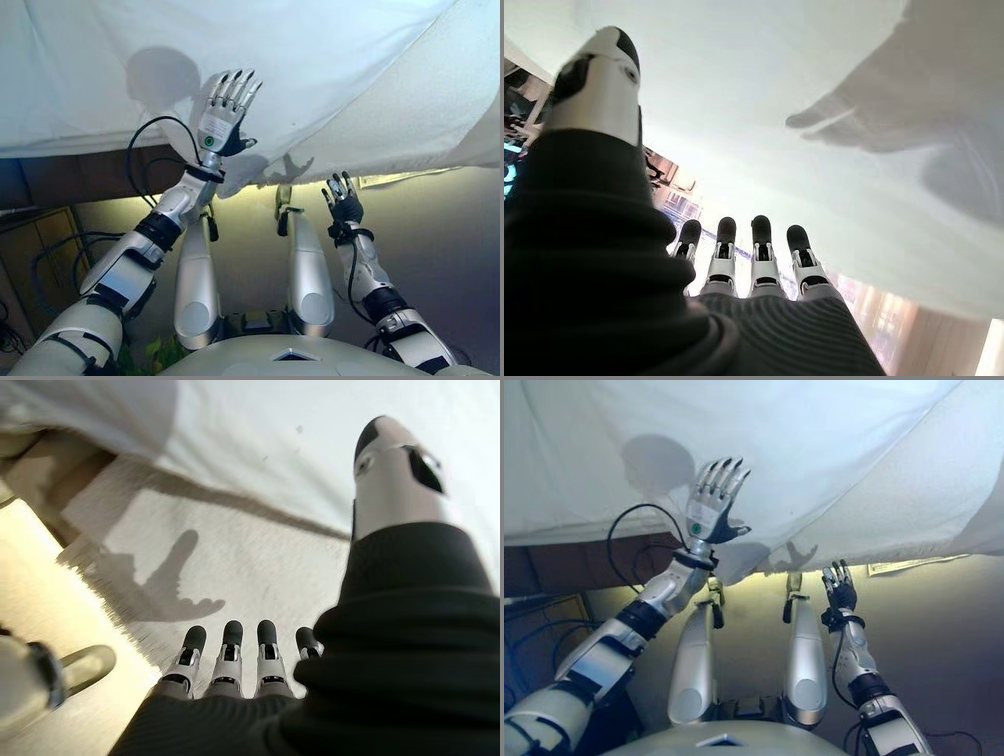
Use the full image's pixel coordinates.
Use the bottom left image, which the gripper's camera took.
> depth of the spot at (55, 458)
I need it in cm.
25.3cm.
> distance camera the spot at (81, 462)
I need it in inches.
9.9in.
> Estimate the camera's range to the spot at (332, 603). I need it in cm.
25.0cm.
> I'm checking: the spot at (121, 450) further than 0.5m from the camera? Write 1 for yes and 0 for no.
0
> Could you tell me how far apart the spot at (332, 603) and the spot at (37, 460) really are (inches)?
13.6in.
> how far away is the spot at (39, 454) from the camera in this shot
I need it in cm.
25.4cm.
